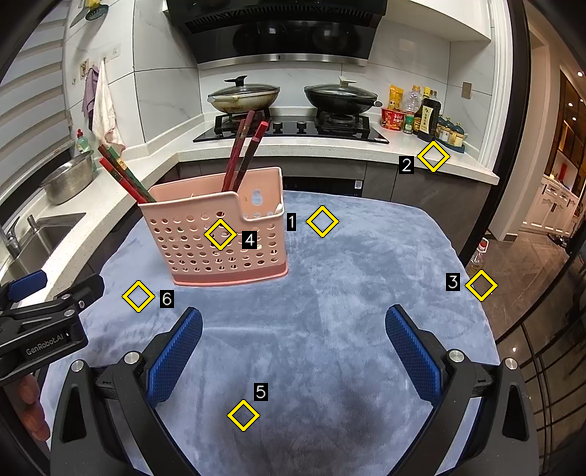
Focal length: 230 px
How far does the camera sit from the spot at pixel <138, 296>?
298mm

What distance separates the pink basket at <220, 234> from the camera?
270mm

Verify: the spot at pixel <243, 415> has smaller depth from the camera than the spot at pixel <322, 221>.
yes

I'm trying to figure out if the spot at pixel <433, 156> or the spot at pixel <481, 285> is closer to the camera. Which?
the spot at pixel <433, 156>

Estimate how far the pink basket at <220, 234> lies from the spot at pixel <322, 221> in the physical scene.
223mm

